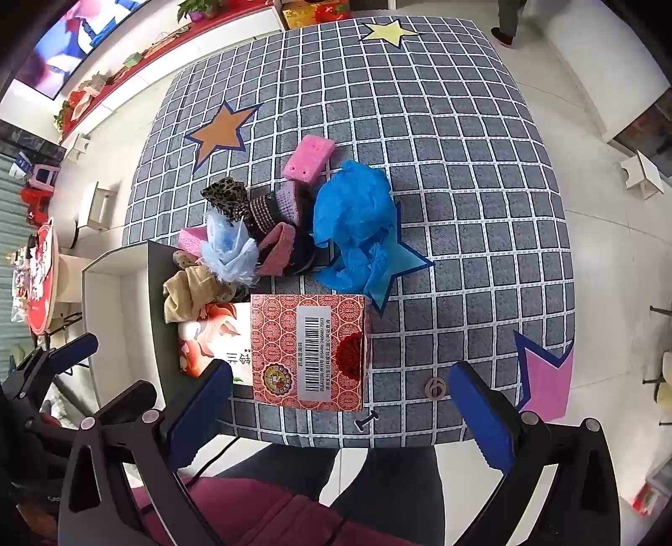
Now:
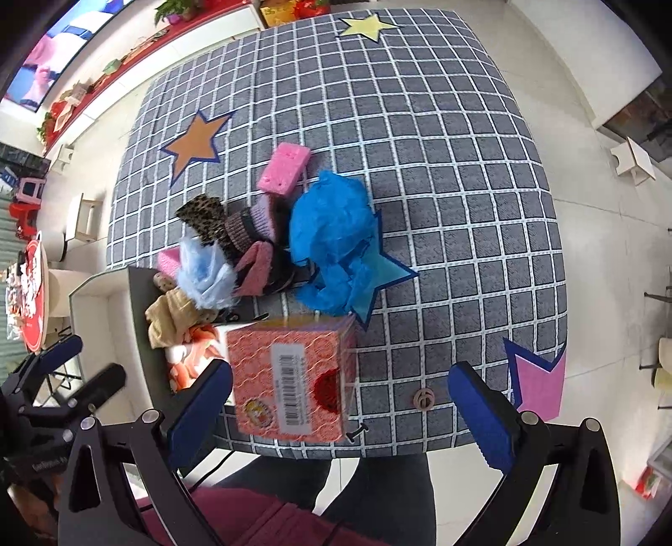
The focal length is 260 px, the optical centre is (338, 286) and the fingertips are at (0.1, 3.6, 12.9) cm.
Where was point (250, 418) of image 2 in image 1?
[268, 385]
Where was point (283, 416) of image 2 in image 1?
[303, 382]
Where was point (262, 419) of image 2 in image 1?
[280, 385]
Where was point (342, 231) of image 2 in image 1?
[364, 215]
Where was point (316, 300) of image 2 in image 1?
[335, 281]
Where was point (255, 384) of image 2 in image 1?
[277, 348]
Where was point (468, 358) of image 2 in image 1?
[479, 349]
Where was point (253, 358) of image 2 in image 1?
[277, 320]
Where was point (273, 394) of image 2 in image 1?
[294, 358]
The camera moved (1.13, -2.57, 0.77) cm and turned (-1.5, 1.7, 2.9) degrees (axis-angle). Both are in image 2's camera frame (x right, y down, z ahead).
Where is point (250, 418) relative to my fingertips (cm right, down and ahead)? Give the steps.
Same point in image 1: (268, 385)
Lens distortion: too large to triangulate
Depth ≈ 15.4 cm
Right of the camera ≈ -6.0 cm
Down from the camera ≈ 9.0 cm
From the fingertips = (right, down, depth) - fingertips = (-6.0, 9.0, 15.4) - (0.1, 3.6, 12.9) = (-6.1, 5.4, 2.5) cm
Is that point where the fingertips would close? no
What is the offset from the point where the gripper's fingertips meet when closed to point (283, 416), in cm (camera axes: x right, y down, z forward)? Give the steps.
Same point in image 1: (303, 382)
Lens distortion: too large to triangulate
Depth ≈ 14.9 cm
Right of the camera ≈ -3.5 cm
Down from the camera ≈ 8.3 cm
From the fingertips = (right, down, depth) - fingertips = (-3.5, 8.3, 14.9) - (0.1, 3.6, 12.9) = (-3.6, 4.7, 2.0) cm
Is that point where the fingertips would close? no
